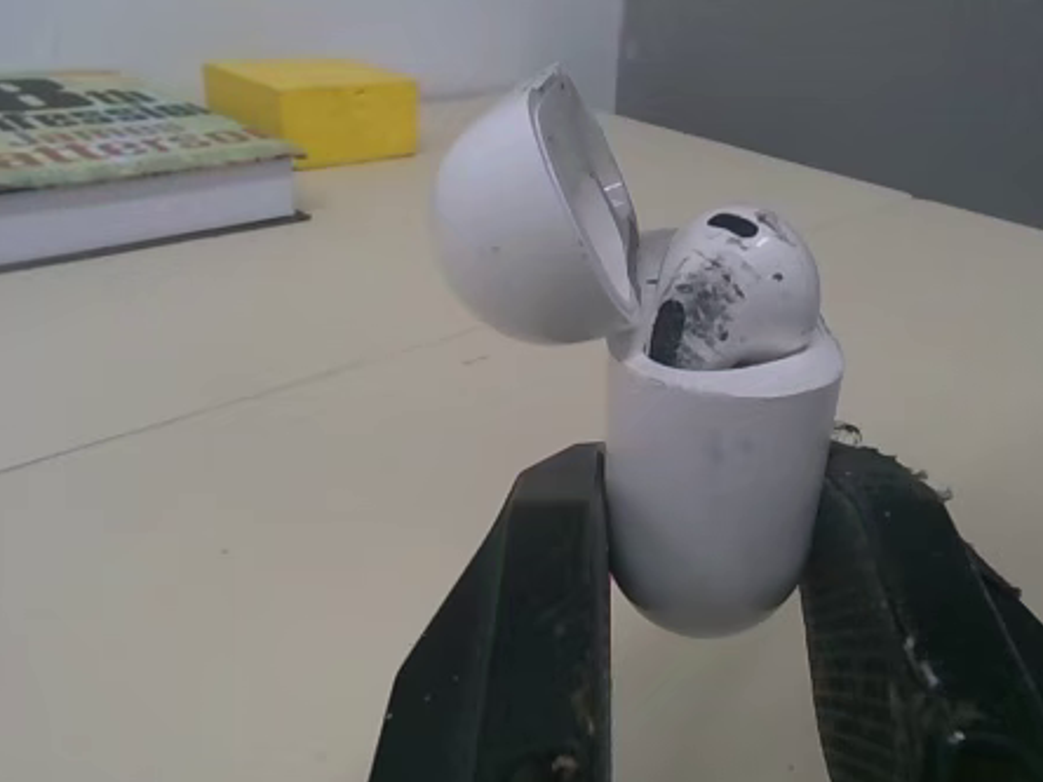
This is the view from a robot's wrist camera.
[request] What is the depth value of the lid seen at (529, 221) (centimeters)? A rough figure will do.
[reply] Roughly 7cm
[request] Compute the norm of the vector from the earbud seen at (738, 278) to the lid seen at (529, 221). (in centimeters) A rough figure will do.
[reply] Roughly 2cm
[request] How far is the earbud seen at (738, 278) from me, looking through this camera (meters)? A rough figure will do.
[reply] Roughly 0.08m
